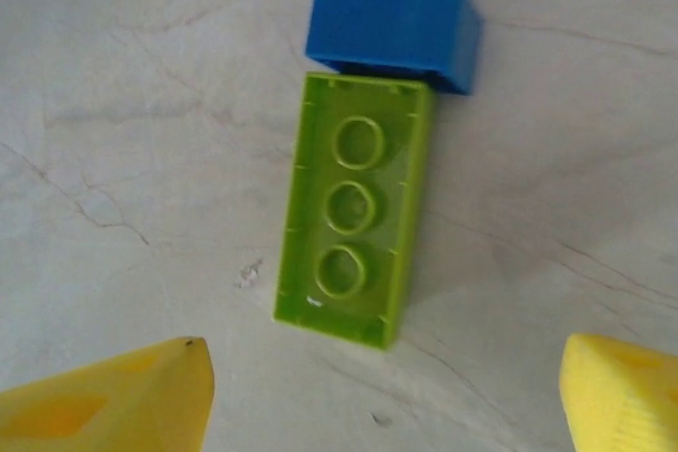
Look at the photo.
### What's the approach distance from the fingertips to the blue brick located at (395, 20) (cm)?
3.6 cm in the pointing direction.

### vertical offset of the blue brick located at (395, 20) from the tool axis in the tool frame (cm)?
It's 5.5 cm up in the gripper's frame.

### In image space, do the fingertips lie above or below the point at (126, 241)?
The fingertips appear below the point at (126, 241) in the photo.

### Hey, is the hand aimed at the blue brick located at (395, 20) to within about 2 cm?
No.

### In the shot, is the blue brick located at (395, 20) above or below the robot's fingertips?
The blue brick located at (395, 20) appears above the robot's fingertips in the shot.

